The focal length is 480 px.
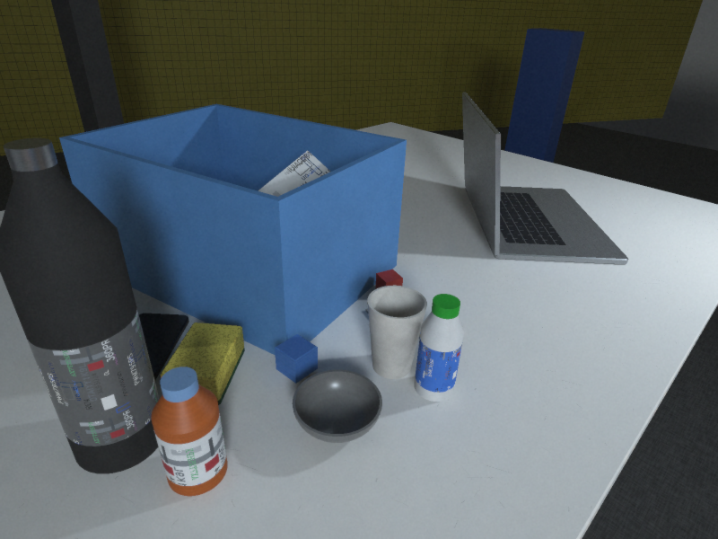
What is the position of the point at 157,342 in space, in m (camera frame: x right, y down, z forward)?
(-0.263, 0.096, 0.628)

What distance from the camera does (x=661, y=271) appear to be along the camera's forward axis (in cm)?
85.0

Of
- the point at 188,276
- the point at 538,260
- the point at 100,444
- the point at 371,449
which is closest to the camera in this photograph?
the point at 100,444

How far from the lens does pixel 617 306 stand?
74.9 cm

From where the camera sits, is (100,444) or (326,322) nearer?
(100,444)

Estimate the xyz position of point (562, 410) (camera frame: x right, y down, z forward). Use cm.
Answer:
(23.6, 16.4, 55.8)

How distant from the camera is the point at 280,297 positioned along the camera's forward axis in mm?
571

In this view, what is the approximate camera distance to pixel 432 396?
56.1 centimetres

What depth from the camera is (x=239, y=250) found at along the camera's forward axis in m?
0.574

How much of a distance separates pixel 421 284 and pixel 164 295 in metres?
0.398

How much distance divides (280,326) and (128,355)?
7.80 inches

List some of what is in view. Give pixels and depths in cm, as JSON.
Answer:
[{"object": "sponge", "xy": [210, 355], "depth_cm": 56.2}, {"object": "block", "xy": [296, 357], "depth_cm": 56.7}, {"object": "bottle", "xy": [77, 312], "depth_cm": 37.8}]

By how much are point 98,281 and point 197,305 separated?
29.8cm

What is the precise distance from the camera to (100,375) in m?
0.412

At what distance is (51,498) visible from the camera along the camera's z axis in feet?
1.458

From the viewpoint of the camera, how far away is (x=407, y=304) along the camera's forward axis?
59.7 centimetres

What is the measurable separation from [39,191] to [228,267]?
0.869 feet

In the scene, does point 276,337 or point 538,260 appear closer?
point 276,337
